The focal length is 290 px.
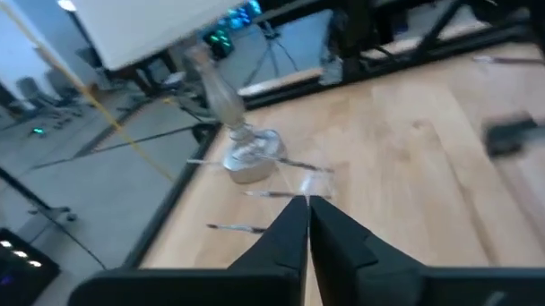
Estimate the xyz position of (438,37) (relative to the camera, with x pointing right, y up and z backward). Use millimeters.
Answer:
(355, 248, -611)

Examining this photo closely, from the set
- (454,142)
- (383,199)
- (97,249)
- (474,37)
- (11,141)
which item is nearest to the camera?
(383,199)

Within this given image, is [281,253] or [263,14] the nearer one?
[281,253]

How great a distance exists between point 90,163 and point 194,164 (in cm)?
370.5

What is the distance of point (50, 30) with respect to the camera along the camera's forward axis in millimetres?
4739

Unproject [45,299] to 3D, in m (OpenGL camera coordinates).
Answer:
(-1.510, -0.975, -1.927)

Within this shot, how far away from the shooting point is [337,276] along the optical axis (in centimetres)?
6.9

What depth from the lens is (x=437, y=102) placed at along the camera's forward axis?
52.0cm

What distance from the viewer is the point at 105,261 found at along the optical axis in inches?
78.35

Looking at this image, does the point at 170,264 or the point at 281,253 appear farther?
the point at 170,264

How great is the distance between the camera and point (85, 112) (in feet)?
18.627

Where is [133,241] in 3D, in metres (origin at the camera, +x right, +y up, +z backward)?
(-0.986, -0.625, -2.054)

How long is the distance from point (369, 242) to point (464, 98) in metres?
0.545

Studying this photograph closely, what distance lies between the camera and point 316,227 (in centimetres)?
8.5

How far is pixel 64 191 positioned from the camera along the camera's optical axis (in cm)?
328.1

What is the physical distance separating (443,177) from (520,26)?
448 millimetres

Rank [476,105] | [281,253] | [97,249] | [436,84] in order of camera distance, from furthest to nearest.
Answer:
[97,249] > [436,84] > [476,105] > [281,253]

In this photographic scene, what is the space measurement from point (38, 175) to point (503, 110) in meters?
5.148

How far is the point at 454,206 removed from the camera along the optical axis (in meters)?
0.348

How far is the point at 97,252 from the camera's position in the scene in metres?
2.113

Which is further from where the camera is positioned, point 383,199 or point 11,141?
point 11,141

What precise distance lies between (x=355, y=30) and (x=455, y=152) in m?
0.364

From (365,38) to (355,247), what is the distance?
69.8 centimetres
